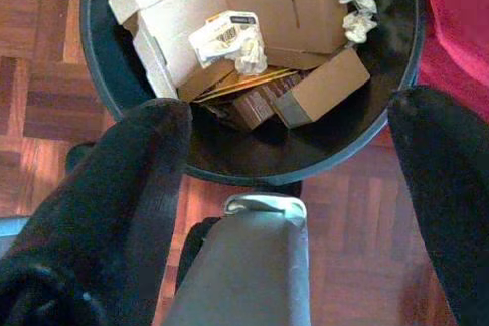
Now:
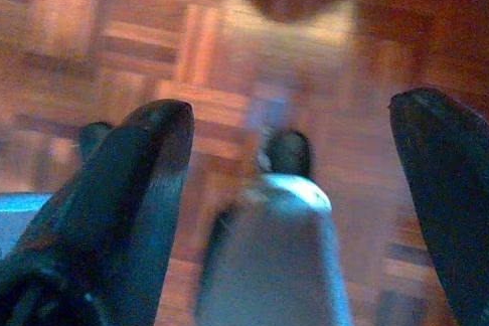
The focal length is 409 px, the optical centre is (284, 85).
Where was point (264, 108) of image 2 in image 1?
hidden
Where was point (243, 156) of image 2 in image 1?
hidden
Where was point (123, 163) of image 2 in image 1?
on the gripper
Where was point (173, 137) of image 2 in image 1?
on the gripper
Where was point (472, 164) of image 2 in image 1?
on the gripper
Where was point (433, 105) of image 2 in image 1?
on the gripper
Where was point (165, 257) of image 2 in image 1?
on the gripper
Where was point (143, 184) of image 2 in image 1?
on the gripper
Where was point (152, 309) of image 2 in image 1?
on the gripper
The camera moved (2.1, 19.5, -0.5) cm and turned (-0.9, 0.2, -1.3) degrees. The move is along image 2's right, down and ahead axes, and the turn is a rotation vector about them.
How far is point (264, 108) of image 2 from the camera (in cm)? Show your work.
Match in image 1: hidden, so can't triangulate
Depth ≈ 63.5 cm
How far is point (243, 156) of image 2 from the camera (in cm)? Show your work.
Match in image 1: hidden, so can't triangulate
Depth ≈ 63.7 cm
